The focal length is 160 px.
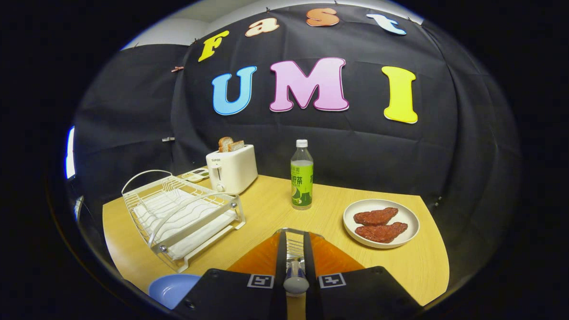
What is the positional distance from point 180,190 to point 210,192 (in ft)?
0.838

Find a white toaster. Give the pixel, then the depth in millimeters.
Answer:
[232, 170], 475 millimeters

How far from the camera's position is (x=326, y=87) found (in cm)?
56.1

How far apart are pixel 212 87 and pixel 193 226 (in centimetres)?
89.1

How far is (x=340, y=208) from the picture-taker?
400mm

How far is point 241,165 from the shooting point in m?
0.524

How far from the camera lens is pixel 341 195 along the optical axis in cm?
48.1

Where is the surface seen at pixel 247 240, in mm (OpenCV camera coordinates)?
(-84, 196, 290)

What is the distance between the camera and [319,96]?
58.3cm

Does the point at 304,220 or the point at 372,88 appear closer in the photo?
the point at 304,220

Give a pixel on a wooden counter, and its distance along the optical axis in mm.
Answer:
(273, 207), 434 mm

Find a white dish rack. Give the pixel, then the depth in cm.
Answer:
(182,216), 35.3 cm

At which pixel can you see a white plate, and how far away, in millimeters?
(381, 223), 285 millimeters

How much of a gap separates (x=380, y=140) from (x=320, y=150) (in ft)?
0.849

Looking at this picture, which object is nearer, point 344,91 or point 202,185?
point 344,91

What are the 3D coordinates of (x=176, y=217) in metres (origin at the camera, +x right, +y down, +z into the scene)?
(-0.324, 0.183, 0.350)

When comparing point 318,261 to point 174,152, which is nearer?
point 318,261

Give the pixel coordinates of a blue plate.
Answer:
[170, 288]

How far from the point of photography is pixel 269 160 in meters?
0.744

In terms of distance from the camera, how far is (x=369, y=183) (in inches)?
23.35

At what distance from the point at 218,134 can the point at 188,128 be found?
0.335 metres

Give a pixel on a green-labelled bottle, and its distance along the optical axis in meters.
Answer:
(302,176), 0.384 meters

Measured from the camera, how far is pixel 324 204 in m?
0.432
